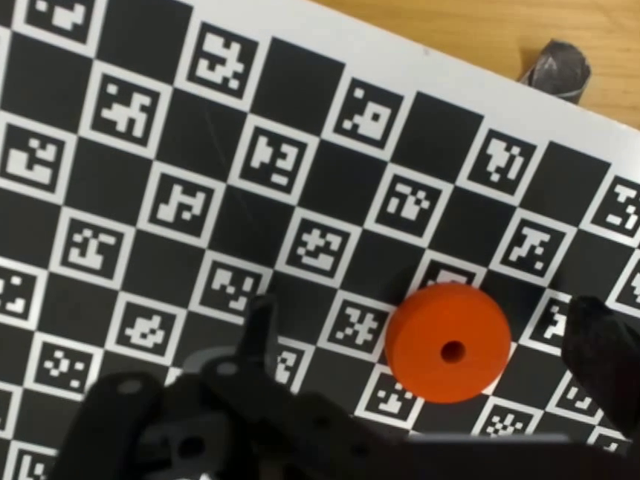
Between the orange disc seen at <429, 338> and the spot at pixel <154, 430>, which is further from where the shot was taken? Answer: the orange disc seen at <429, 338>
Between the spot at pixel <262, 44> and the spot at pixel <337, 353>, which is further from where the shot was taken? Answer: the spot at pixel <337, 353>
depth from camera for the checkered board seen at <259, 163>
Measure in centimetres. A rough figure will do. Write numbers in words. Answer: fifteen centimetres
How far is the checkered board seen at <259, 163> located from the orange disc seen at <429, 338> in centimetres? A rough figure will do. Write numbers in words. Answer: seven centimetres
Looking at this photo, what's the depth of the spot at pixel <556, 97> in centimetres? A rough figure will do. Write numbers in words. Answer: fifteen centimetres
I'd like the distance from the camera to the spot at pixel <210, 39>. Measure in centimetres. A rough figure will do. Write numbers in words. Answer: fourteen centimetres
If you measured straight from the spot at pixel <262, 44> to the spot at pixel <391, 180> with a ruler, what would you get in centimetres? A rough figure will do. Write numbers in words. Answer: five centimetres
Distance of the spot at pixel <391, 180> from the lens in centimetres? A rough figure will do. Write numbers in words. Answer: fifteen centimetres
